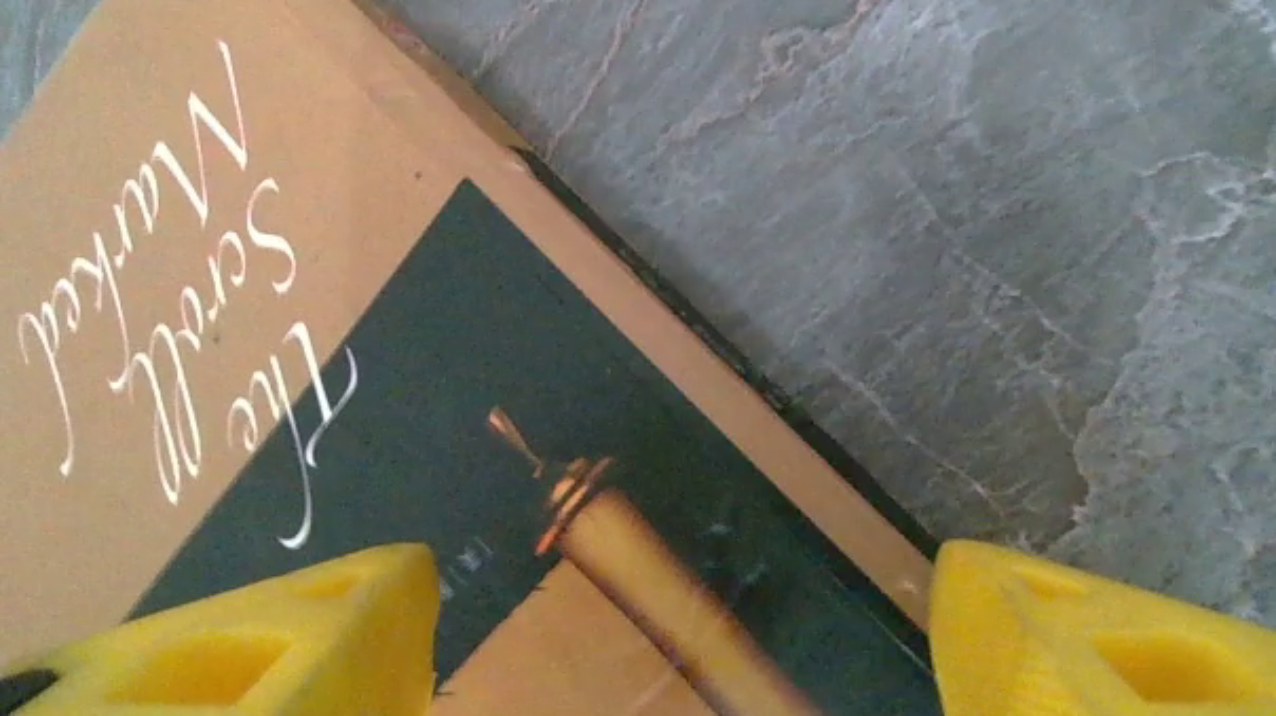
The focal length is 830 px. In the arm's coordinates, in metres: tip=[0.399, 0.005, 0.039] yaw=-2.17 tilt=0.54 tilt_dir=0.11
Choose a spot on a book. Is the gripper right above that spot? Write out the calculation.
Book: pixel (326, 324)
Spot straight below the gripper: (710, 559)
Error right in the picture ≈ -0.057 m
Error up in the picture ≈ 0.027 m
Picture right, in the arm's axes = (cos(yaw), sin(yaw)) = (cos(-2.17), sin(-2.17)) = (-0.564, -0.826)
Picture up, in the arm's axes = (-sin(yaw), cos(yaw)) = (0.826, -0.564)
Move = error right · picture right + error up · picture up = -0.057 · (-0.564, -0.826) + 0.027 · (0.826, -0.564) = (0.054, 0.032) m
Target = tip + move = (0.399, 0.005) + (0.054, 0.032) = (0.453, 0.037) m
Distance to move = √(0.054² + 0.032²) = 0.063 m
Lined up (within 0.02 m)? 0.063 ≥ 0.02, so no
